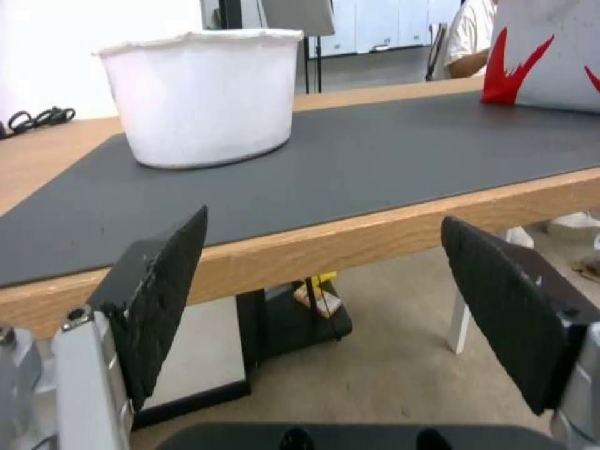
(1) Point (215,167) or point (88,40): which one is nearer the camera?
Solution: point (215,167)
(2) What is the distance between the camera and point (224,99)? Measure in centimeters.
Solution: 29
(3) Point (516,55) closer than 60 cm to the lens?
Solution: Yes.
